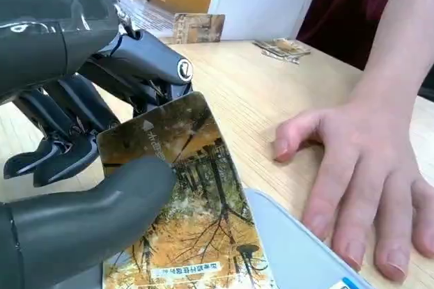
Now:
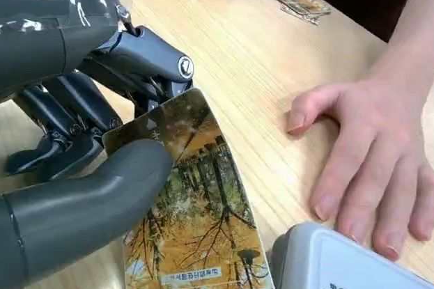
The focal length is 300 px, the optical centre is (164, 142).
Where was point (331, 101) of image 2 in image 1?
[313, 125]
